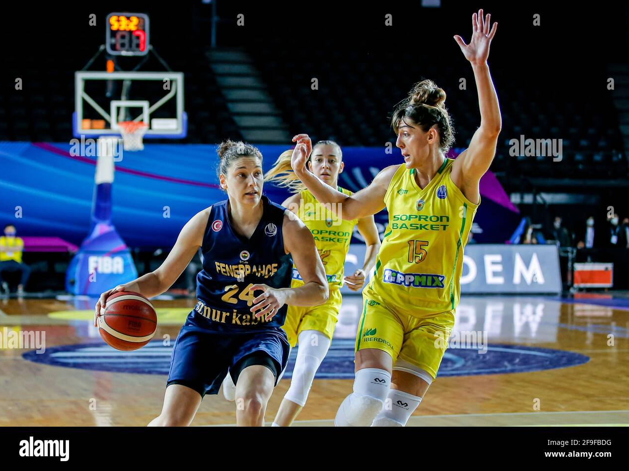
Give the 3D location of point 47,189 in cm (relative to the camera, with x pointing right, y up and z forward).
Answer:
(-531, 91, 1632)

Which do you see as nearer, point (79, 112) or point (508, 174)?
point (79, 112)

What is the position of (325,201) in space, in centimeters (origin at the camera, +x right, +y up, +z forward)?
(6, 18, 434)

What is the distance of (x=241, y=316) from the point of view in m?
3.92

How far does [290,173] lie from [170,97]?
1158cm

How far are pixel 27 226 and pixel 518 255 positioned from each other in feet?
31.9

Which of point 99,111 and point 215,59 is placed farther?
point 215,59

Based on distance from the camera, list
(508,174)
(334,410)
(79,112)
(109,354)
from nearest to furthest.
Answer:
(334,410) → (109,354) → (79,112) → (508,174)

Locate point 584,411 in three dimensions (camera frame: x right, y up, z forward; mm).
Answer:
(1974, -1288, 5990)

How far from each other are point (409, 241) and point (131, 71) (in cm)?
1429

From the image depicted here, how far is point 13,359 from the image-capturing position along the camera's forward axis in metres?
8.45

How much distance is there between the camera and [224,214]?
13.2 feet

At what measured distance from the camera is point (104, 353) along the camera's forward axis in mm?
8924

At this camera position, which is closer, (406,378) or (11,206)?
(406,378)

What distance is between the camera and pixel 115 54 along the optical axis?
13.8 m

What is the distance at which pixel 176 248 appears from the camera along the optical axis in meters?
4.04

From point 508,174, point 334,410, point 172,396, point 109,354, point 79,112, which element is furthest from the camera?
point 508,174

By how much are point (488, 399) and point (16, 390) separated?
3.82 metres

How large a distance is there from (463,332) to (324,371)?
3.15 metres

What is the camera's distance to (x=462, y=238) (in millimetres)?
4117

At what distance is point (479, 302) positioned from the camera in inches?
590

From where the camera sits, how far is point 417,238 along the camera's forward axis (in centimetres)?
406

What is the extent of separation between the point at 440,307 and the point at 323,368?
4.14m
